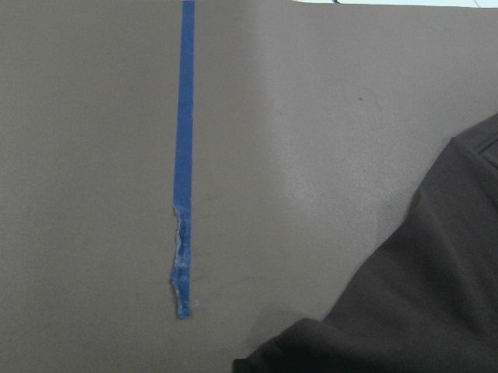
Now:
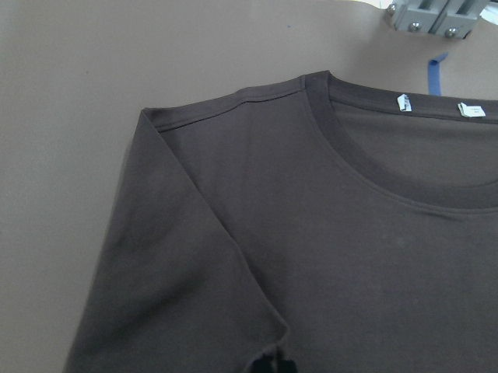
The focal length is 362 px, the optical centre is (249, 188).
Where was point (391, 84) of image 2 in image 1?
out of view
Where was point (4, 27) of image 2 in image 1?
[235, 60]
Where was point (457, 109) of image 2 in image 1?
out of view
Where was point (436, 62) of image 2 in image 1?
out of view
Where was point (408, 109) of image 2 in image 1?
out of view
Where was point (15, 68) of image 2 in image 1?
[276, 101]
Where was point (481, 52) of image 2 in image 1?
out of view
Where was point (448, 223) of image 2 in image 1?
out of view
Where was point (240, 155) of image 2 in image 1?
out of view
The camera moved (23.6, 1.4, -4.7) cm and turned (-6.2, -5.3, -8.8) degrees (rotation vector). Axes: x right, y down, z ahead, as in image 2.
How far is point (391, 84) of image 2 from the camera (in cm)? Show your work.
In image 1: out of view, so can't triangulate
Depth ≈ 29.6 cm
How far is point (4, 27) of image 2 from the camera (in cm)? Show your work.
In image 1: (235, 60)
Lens distortion: small
Corrected for the turn = (235, 60) rotated by (6.2, 5.3, 8.8) degrees = (292, 16)
Shift in x = 292 - 4 = 288 px
Pixels from centre = 292 - 249 = 43 px
Depth = (focal length · move right - pixels from centre · move ahead) / shift = (362 · 23.6 - 43 · (-4.7)) / 288 = (8543.2 - (-202.1)) / 288 = 8745.3 / 288 = 30.4 cm
